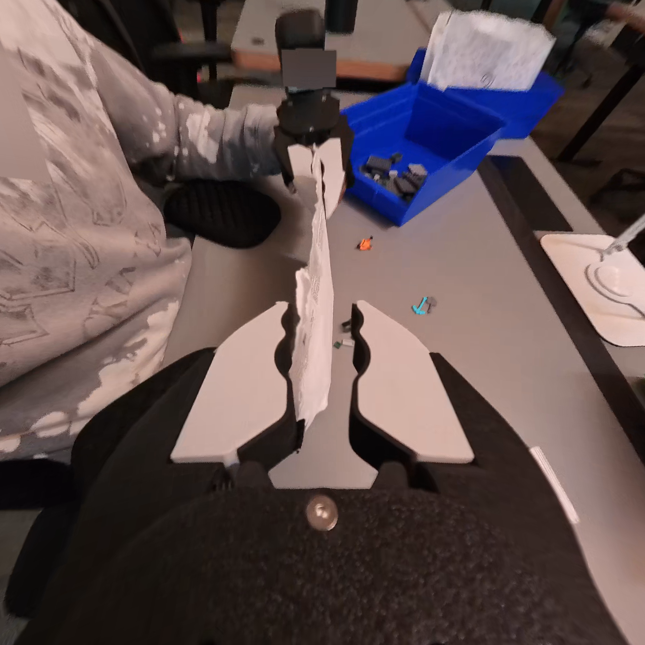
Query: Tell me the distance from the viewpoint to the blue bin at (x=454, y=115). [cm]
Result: 55.3cm
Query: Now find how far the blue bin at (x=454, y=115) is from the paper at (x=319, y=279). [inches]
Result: 23.9in
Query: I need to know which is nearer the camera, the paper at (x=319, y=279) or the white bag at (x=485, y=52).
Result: The paper
